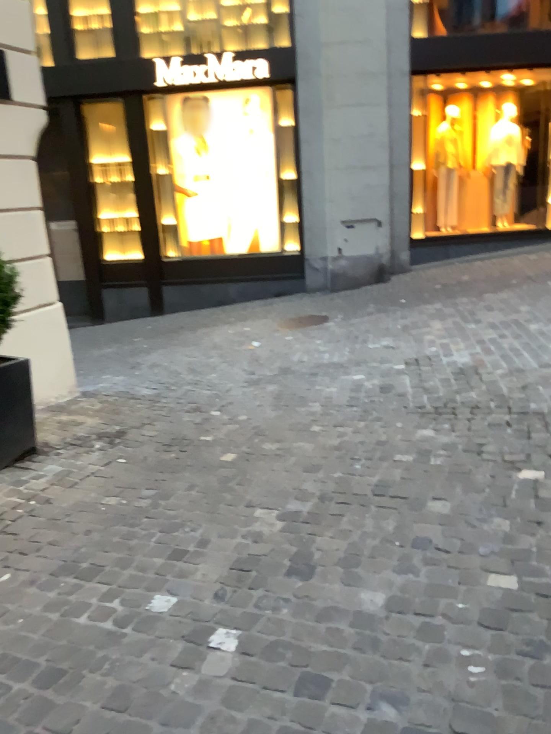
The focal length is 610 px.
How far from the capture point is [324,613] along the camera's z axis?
76.9 inches

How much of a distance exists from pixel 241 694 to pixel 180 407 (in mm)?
3039

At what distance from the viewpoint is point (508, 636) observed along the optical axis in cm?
175

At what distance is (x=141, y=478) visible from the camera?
329cm

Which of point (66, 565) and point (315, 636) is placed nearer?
point (315, 636)

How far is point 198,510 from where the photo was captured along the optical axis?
282cm

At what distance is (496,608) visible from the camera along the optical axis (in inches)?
74.1

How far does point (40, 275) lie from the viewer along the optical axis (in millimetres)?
3830

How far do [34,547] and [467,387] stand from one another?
3027 mm

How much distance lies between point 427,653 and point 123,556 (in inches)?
50.1

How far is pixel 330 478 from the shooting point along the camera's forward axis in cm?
301

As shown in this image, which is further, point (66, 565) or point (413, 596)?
point (66, 565)

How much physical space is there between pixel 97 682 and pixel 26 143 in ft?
12.8

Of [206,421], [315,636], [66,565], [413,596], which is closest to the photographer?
[315,636]

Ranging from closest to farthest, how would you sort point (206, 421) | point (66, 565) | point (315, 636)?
point (315, 636), point (66, 565), point (206, 421)

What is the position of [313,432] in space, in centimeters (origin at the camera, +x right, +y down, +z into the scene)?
(24, 45, 370)

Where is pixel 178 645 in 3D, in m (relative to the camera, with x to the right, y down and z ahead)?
(-0.30, 0.88, 1.87)

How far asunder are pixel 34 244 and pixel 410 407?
3.00m

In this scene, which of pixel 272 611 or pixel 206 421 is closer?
pixel 272 611

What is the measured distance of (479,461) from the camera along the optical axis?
9.93ft

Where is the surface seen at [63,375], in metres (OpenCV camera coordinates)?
(-1.55, 0.12, 4.44)

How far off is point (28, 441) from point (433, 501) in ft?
8.11

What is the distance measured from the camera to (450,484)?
279 centimetres
